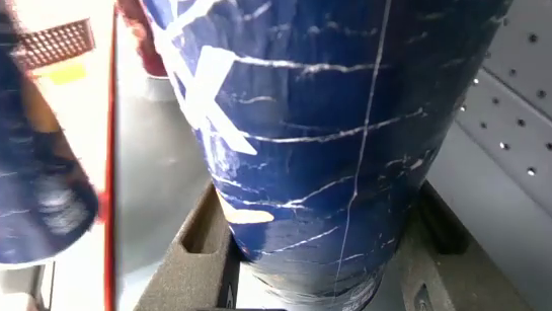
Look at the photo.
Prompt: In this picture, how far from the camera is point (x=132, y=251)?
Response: Roughly 23.2 centimeters from the viewpoint.

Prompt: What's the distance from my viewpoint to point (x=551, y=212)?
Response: It's roughly 21.7 centimeters from the lens.

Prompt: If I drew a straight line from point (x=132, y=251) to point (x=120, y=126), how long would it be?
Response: I get 13.7 centimeters.

